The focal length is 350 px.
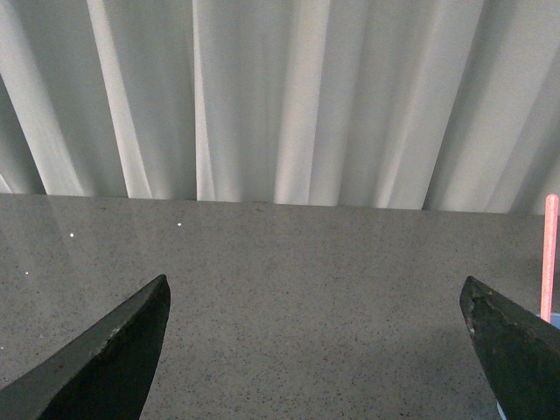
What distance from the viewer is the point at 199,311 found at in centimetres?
43.6

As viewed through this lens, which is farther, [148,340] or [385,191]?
[385,191]

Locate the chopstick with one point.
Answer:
(549,254)

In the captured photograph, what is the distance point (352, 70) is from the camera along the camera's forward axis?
531 millimetres

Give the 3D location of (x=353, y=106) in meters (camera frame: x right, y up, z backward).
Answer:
(0.121, 0.178, -0.572)

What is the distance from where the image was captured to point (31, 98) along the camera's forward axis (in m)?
0.556

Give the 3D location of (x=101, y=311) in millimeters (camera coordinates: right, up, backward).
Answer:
(-222, -119, -431)

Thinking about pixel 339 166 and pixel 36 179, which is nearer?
pixel 339 166

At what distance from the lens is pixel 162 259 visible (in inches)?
20.43

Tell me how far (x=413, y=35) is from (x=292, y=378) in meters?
0.497

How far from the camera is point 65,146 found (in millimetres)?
609

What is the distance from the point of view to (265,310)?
44.3cm

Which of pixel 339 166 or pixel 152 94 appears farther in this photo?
pixel 339 166

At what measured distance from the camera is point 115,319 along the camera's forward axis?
0.254 feet

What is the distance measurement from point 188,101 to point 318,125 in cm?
22.4

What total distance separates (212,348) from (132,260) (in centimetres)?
20.7

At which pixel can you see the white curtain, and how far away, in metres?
(281,96), 0.575 metres

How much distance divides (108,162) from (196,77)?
10.41 inches

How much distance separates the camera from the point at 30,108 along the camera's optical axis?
22.32 inches
